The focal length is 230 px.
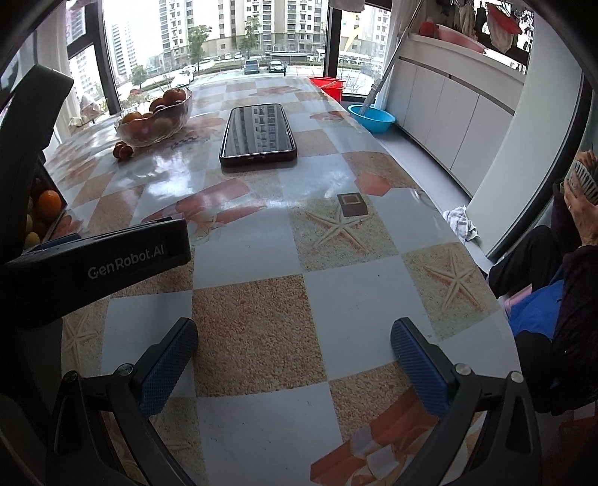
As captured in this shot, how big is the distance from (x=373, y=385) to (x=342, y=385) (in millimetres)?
16

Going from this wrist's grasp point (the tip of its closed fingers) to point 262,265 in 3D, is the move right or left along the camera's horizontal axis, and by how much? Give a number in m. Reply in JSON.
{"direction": "left", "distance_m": 0.019}

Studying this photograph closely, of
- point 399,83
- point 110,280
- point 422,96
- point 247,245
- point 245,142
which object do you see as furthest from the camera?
point 399,83

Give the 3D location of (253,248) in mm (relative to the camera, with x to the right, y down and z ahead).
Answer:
(-25, -4, 145)

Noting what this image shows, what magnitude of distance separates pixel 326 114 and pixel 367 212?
0.668 feet

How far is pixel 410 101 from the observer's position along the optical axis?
120.2 cm

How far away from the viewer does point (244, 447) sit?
7.7cm

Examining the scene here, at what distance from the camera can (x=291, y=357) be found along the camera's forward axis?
0.106 metres

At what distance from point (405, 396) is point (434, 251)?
9.9 centimetres

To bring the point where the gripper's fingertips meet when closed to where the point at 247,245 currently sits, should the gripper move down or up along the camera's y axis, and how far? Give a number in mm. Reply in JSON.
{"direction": "up", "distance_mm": 43}

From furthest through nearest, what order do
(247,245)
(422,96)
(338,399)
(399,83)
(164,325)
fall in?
(399,83) → (422,96) → (247,245) → (164,325) → (338,399)

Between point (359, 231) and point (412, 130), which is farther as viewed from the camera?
point (412, 130)

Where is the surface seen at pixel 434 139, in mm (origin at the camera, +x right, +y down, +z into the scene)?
(911, -745, 1132)

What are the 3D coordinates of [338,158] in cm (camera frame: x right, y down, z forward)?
(4.5, -9.5, 20.8)

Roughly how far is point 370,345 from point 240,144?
0.212 metres

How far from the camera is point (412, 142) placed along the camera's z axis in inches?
55.46

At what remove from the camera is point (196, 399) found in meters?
0.090

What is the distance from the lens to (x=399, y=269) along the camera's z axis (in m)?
0.134

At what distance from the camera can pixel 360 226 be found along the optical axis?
156mm

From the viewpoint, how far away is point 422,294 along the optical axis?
0.402ft

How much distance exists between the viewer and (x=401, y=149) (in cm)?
133.0

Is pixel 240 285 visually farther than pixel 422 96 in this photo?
No

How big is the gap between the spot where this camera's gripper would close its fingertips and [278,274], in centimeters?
2.7

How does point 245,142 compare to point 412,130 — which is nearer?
point 245,142

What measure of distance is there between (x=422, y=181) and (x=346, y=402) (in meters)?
1.350

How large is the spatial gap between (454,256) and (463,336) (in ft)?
0.198

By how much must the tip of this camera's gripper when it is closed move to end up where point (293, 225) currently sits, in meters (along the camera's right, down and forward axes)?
(-0.001, -0.057, 0.027)
